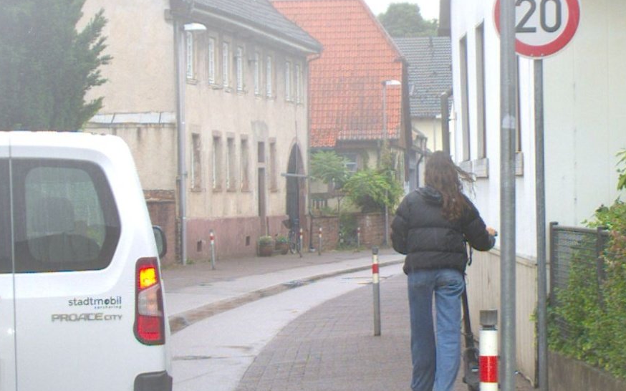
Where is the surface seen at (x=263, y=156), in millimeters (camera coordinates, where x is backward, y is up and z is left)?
(-74471, 1181, 1496)

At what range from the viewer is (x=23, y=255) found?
11223 millimetres

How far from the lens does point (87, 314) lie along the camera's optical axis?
11.2m

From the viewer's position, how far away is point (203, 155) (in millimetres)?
64935

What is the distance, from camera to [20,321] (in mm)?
11126

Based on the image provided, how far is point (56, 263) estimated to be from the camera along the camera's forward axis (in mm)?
11231

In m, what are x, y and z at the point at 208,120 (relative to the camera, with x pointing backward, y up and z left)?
(-66.33, 2.00, 2.82)

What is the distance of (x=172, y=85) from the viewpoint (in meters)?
65.2

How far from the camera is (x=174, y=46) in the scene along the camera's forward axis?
65.2 meters

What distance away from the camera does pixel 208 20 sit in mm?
65667

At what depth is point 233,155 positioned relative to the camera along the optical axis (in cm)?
6931
